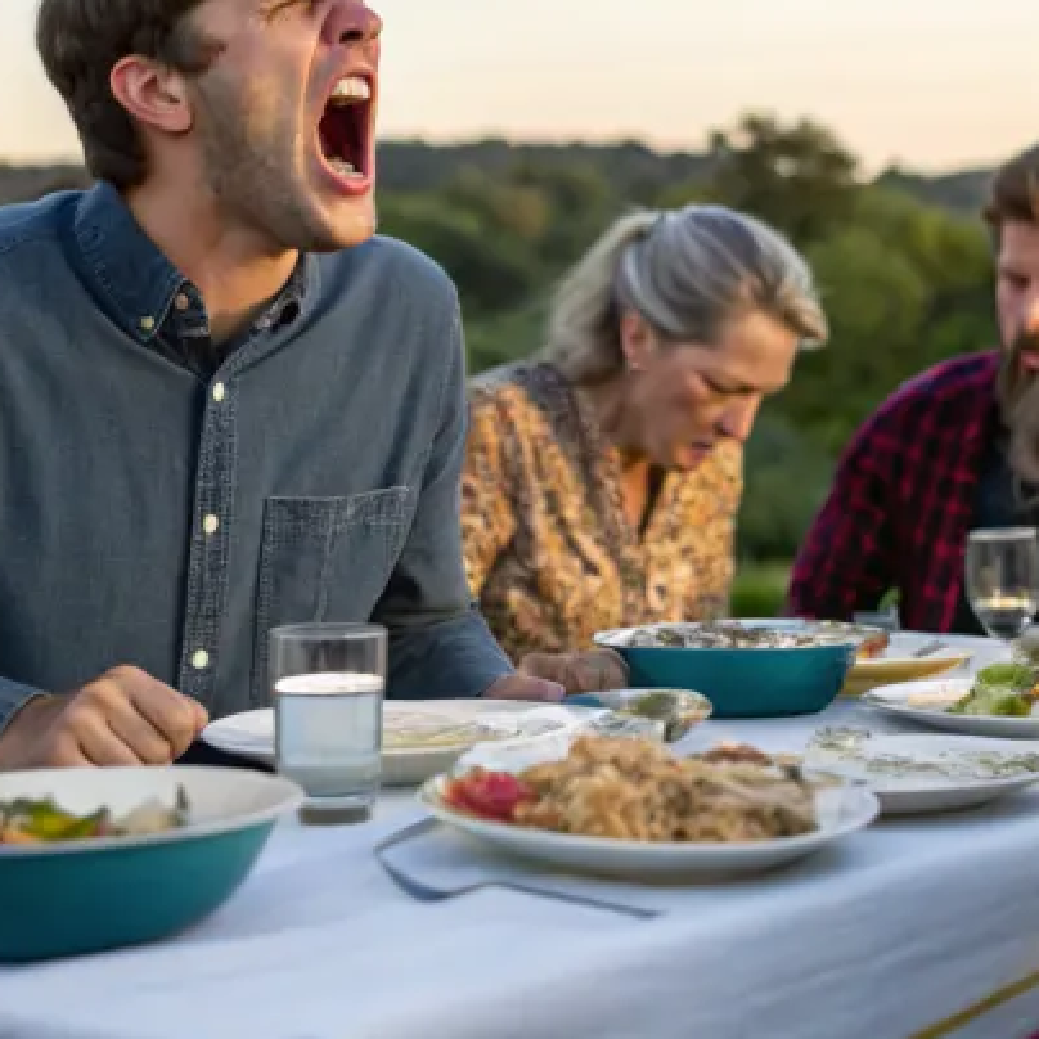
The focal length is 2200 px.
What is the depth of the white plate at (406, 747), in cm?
208.6
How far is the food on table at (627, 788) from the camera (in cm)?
166.0
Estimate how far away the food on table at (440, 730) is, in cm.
208.2
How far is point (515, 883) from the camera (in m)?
1.571
